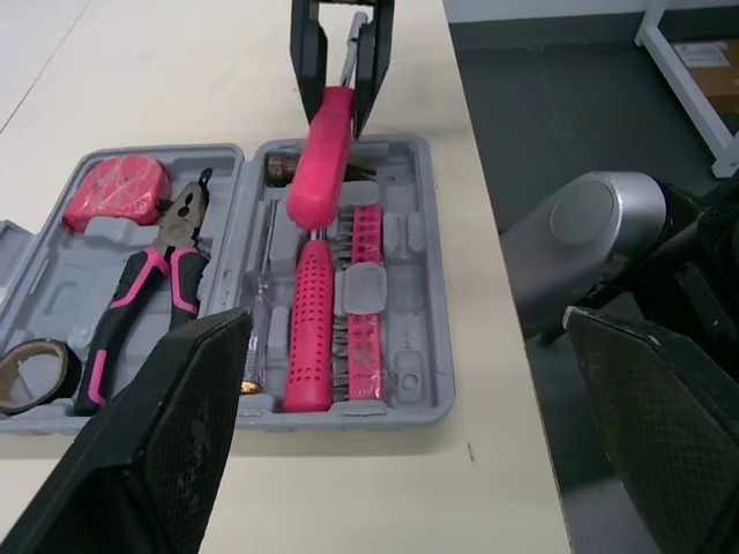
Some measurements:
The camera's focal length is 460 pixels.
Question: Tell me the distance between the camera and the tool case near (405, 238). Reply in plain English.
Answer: I'd say 268 millimeters.

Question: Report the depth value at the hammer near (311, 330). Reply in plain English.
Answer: Somewhere near 230 millimeters.

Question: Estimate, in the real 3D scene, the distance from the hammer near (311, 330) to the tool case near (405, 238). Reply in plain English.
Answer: 80 millimeters

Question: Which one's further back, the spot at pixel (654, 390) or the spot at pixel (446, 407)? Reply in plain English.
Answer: The spot at pixel (446, 407) is more distant.

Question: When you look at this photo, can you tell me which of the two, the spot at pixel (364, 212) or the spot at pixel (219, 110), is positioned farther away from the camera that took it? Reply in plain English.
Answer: I think the spot at pixel (219, 110).

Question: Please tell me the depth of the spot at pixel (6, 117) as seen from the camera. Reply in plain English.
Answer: Depth: 380 millimeters.

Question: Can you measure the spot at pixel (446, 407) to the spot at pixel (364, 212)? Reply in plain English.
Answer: Straight line: 124 millimeters.

